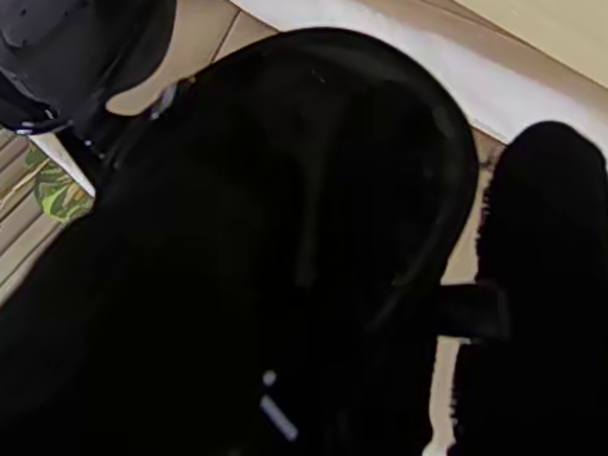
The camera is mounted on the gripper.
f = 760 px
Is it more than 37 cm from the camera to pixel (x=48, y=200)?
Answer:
yes
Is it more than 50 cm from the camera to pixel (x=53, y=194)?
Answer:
yes
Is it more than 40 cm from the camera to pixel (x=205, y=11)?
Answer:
yes
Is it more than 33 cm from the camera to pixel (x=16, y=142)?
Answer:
yes
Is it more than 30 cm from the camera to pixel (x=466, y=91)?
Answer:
yes
